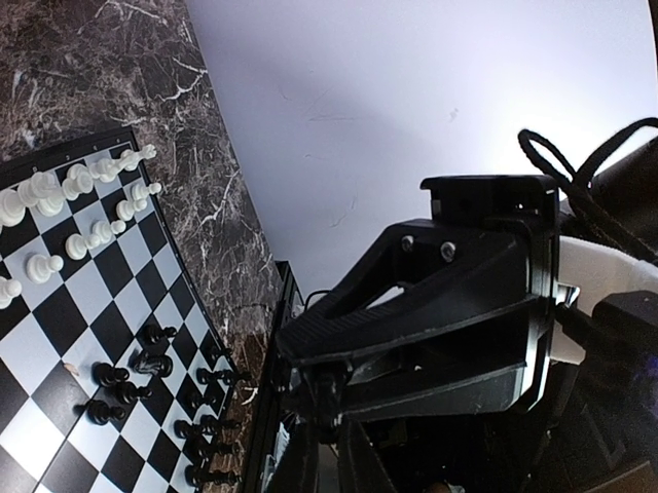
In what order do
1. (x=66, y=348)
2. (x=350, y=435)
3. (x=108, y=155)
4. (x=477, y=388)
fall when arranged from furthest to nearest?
(x=108, y=155), (x=66, y=348), (x=477, y=388), (x=350, y=435)

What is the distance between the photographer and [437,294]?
0.10m

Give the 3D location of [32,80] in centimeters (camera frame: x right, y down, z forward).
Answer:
(-19.9, -11.6, 16.8)

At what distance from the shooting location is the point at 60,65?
19.4 cm

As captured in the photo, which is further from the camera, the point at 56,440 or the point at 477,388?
the point at 56,440

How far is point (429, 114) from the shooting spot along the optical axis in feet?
1.93

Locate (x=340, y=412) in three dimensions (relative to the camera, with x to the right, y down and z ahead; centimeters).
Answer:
(0.6, 4.4, 8.8)

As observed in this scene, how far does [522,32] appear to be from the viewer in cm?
49.6

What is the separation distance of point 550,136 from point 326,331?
0.72 m

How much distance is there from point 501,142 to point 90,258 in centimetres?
67.9

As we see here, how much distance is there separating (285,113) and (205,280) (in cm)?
35.7

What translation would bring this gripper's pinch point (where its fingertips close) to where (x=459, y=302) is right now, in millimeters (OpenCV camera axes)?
(38, -38, 5)

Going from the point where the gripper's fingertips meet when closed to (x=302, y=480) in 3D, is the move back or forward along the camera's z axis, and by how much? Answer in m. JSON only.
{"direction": "back", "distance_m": 0.030}

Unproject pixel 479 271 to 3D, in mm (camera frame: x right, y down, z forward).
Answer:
(47, 7, 97)

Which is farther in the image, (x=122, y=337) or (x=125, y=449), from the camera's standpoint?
(x=122, y=337)

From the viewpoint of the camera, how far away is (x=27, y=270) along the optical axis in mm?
142

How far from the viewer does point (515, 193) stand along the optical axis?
116 mm

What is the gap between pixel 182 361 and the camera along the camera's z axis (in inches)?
10.77

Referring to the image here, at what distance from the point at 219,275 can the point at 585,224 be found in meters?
0.38

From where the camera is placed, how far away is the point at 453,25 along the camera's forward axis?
50.8 centimetres

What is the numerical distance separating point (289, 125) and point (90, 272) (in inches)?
19.14

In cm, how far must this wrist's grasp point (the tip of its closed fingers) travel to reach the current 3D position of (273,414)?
43.1

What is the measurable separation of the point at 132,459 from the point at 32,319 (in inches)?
4.41

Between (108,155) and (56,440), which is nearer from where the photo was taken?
(56,440)

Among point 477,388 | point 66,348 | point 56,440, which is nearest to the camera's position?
point 477,388

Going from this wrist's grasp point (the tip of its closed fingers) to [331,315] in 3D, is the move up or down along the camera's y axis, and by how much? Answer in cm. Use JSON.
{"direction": "up", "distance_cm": 3.2}

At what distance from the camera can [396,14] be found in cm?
50.9
